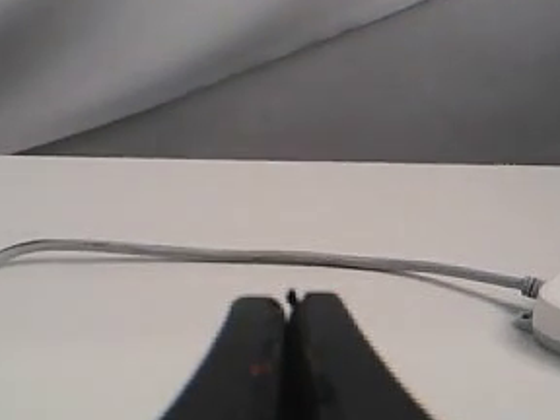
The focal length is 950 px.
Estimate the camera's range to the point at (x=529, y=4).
102.1 centimeters

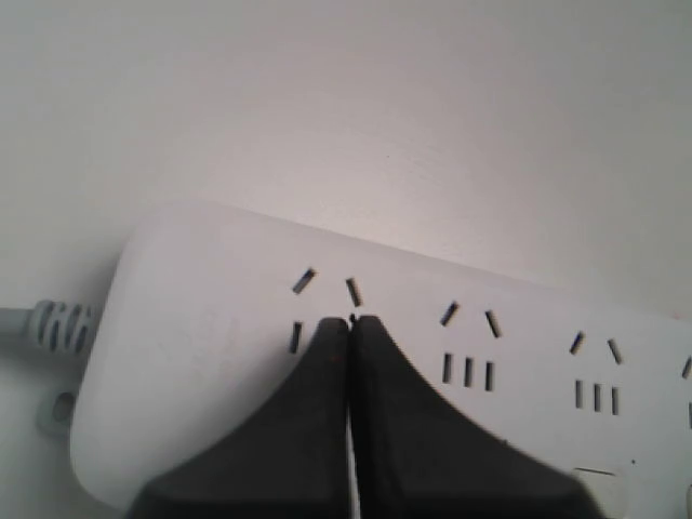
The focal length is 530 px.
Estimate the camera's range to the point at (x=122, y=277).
12.0 centimeters

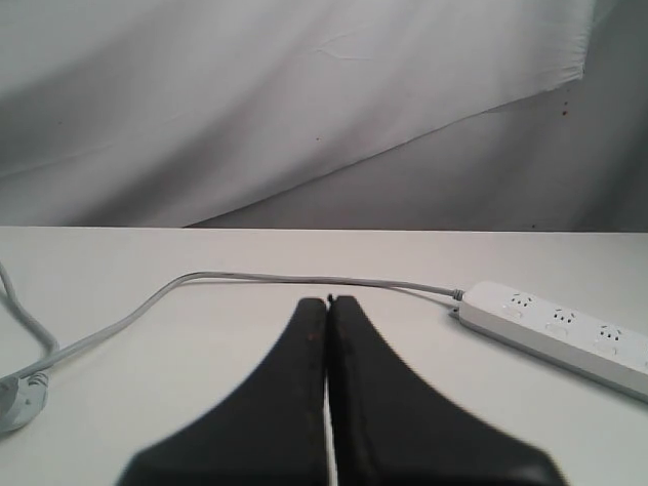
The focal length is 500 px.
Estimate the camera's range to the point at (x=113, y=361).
44.4 centimeters

